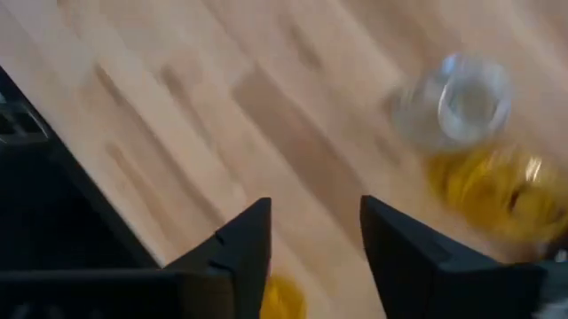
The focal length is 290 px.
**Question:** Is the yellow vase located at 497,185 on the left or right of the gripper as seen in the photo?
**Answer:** right

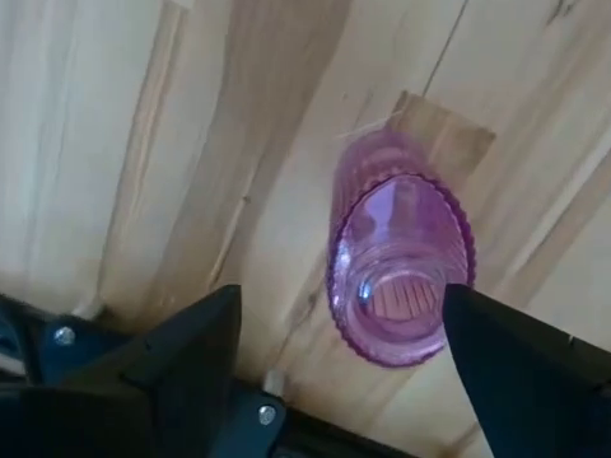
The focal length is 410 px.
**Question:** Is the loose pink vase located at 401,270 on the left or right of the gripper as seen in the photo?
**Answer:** right

